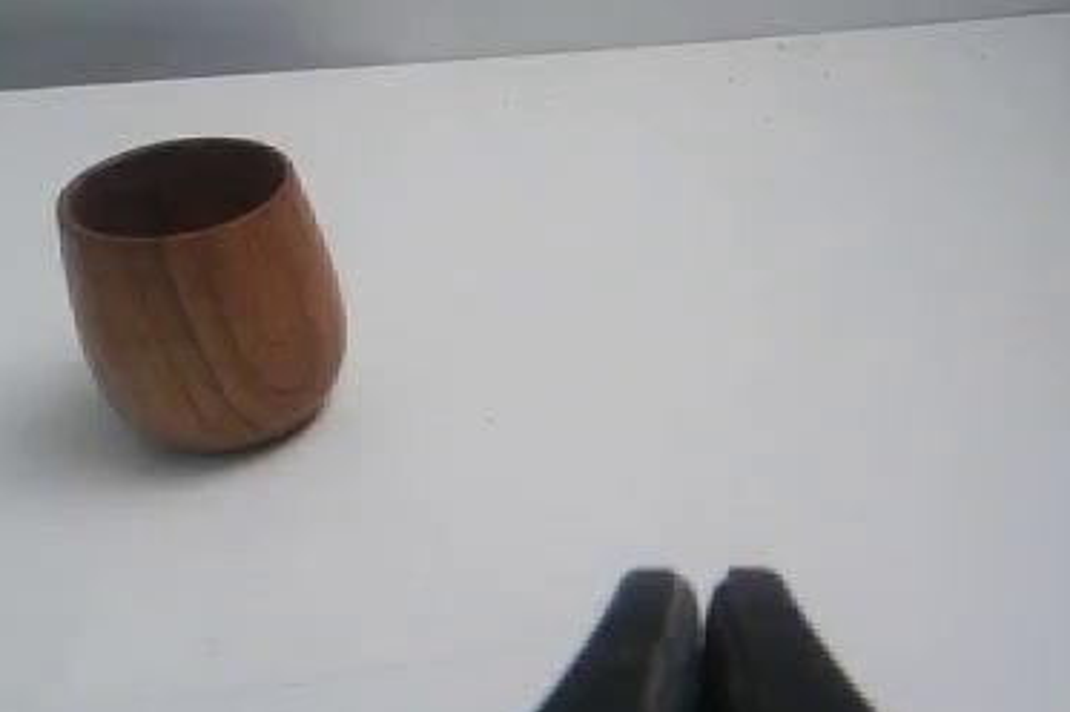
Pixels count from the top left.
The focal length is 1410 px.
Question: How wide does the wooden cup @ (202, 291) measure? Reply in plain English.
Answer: 0.072 metres wide.

